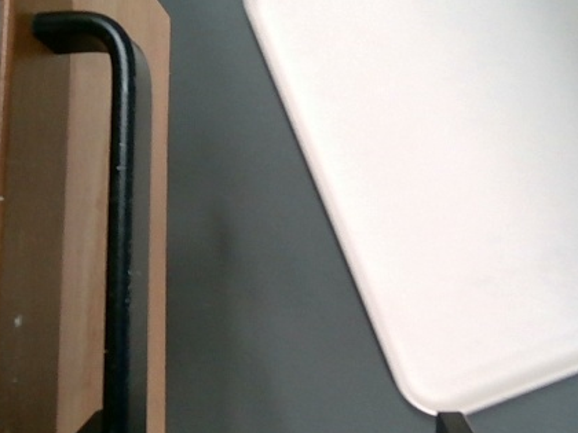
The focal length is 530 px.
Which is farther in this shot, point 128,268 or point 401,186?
point 401,186

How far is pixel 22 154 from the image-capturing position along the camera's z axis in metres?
0.153

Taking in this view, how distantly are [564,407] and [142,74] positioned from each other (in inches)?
14.19

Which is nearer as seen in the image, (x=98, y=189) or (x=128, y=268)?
(x=128, y=268)

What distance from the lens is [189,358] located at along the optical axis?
1.358 feet

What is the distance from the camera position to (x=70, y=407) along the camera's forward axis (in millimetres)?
164

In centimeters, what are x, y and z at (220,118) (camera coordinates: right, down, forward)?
(-5.5, -7.9, 43.8)

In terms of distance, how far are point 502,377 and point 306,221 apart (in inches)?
7.25

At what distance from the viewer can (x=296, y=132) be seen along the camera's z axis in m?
0.422

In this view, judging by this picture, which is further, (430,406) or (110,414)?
(430,406)

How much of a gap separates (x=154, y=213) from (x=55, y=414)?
108 millimetres

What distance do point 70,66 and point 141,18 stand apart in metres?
0.083

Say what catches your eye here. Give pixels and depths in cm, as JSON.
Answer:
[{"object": "handle", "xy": [119, 267], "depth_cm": 13.8}]

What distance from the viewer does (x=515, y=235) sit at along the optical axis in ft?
1.258

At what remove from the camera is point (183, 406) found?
409mm

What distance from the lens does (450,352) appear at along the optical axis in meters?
0.379

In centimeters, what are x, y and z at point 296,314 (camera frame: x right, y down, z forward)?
(0.6, 7.5, 40.4)

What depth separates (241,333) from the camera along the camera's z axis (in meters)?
0.410
